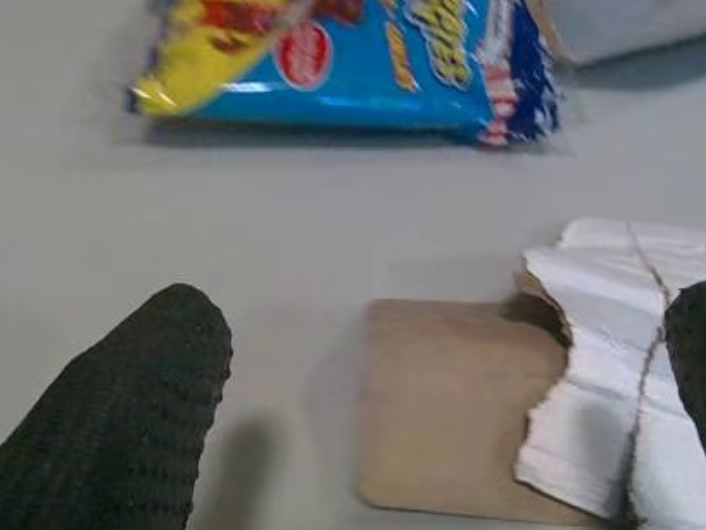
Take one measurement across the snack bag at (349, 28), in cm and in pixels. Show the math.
Real span ≈ 13.8 cm
Opposite edges: (164, 13), (544, 45)
Span in the image = sqrt((544 - 164)^2 + (45 - 13)^2) = 381 px
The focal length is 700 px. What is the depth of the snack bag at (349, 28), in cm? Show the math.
Depth = focal length * real span / span in the image = 700 * 13.8 / 381 = 25.4 cm
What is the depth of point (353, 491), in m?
0.15
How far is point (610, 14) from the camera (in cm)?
25.3
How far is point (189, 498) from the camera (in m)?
0.09
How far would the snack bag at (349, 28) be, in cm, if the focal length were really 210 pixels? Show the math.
Depth = focal length * real span / span in the image = 210 * 13.8 / 381 = 7.6 cm
